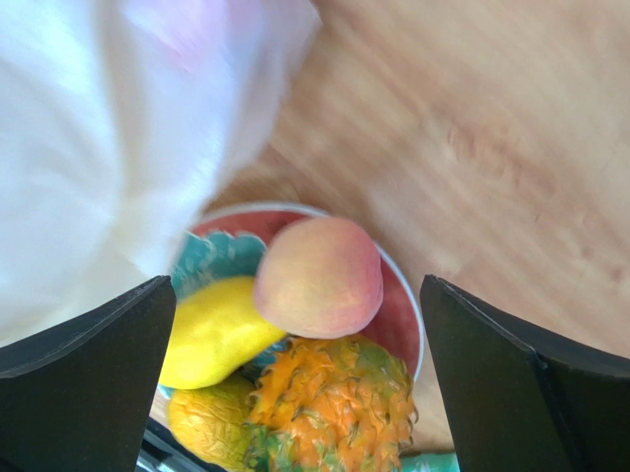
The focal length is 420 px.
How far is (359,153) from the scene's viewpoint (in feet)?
0.960

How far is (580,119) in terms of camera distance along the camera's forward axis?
275mm

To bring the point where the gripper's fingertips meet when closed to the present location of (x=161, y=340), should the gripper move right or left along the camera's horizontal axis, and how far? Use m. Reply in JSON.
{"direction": "left", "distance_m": 0.043}

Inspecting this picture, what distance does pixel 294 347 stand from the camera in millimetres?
275

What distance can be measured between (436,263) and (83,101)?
0.253m

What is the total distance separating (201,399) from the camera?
0.299m

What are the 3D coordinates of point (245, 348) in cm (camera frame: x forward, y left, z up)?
(28.2, 4.7, -7.5)

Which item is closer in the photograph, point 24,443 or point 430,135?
point 24,443

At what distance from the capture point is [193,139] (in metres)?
0.206

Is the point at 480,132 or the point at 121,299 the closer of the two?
the point at 121,299

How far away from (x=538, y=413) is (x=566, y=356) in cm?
1.1

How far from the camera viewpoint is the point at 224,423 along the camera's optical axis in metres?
0.297

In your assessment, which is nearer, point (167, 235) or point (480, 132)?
point (167, 235)

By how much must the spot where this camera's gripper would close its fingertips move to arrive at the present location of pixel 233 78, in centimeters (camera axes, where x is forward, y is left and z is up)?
(5.0, 3.2, 9.1)

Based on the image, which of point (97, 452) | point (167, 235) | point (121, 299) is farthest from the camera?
point (167, 235)

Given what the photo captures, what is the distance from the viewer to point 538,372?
3.01 inches

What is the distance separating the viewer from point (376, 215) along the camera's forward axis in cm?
30.7

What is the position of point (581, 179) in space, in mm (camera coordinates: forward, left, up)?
(288, -178, 37)

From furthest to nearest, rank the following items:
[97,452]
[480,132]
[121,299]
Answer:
[480,132]
[121,299]
[97,452]

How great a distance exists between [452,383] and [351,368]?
0.143 m

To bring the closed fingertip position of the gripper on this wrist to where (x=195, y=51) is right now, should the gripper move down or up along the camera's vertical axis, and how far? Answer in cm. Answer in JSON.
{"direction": "up", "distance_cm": 10.8}

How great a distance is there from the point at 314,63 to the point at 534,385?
244mm

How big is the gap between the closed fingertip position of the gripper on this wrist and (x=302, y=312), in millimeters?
90

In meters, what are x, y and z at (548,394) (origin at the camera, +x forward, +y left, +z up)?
(0.074, -0.040, -0.027)

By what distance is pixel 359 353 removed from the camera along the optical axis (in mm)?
263

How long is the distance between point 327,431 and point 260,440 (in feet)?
0.147

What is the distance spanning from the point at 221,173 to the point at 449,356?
140 millimetres
